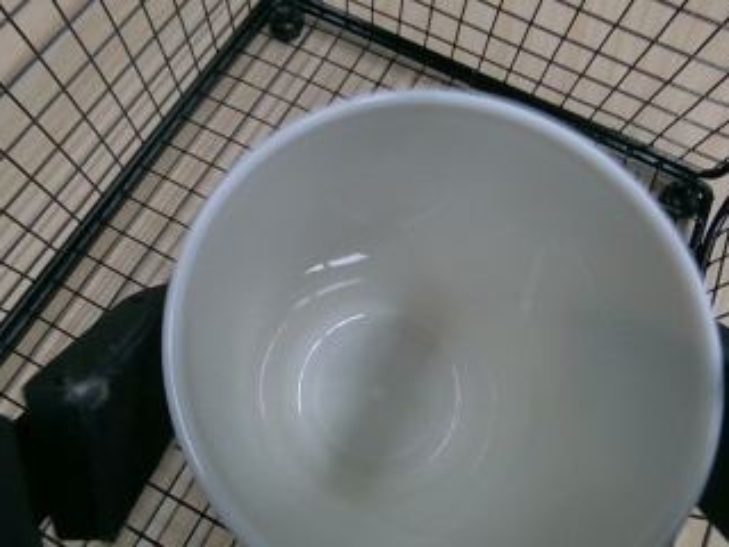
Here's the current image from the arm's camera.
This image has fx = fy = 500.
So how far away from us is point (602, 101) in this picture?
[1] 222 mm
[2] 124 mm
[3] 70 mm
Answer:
1
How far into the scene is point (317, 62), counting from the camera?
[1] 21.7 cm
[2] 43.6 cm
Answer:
1
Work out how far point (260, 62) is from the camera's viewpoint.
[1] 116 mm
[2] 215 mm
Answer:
2
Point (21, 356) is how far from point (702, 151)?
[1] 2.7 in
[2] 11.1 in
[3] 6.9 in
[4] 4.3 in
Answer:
2
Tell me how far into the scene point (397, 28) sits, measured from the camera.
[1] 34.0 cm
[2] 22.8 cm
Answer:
2
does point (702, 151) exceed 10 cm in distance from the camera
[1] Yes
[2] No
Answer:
1
